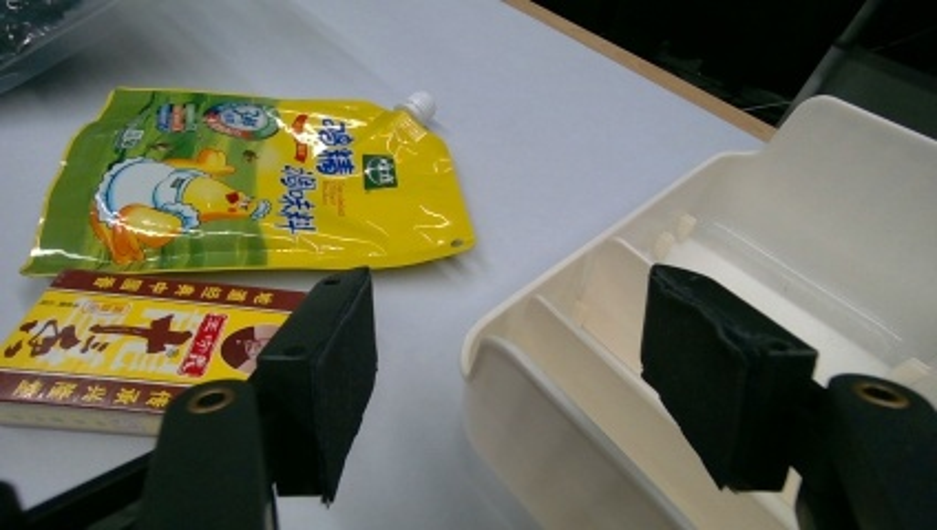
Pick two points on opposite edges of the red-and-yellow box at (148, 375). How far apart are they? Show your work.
Real size ~ 6.4 cm
Edges: (144, 434), (155, 277)
Size in the image = sqrt((155 - 144)**2 + (434 - 277)**2) = 157 px
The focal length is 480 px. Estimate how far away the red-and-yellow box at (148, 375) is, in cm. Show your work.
Depth = focal length * real size / size in the image = 480 * 6.4 / 157 = 19.6 cm
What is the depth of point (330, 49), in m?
0.391
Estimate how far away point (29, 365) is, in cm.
17.2
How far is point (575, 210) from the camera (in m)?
0.300
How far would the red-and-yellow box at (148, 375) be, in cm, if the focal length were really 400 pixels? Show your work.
Depth = focal length * real size / size in the image = 400 * 6.4 / 157 = 16.3 cm
